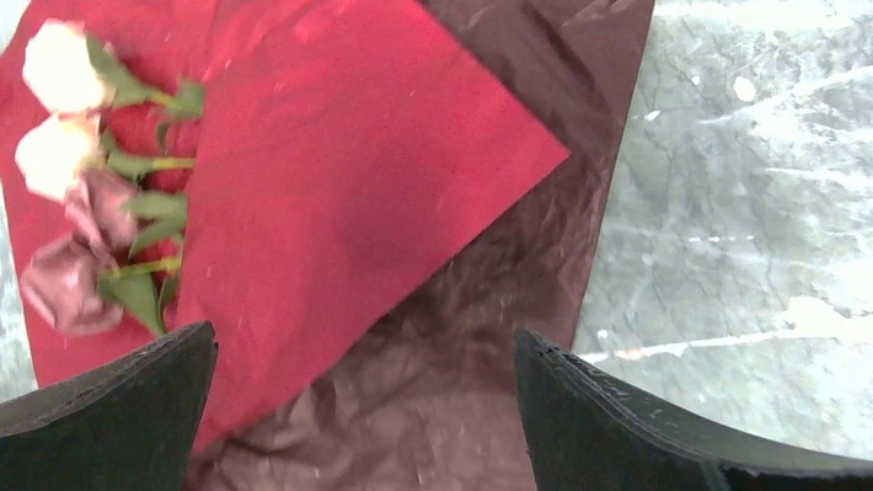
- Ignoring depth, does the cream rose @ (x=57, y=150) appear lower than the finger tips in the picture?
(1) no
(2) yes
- 1
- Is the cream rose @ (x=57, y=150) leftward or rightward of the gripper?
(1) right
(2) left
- 2
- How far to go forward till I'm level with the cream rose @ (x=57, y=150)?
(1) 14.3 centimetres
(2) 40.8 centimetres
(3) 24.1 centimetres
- 1
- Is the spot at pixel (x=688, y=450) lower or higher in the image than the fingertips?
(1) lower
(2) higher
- 1
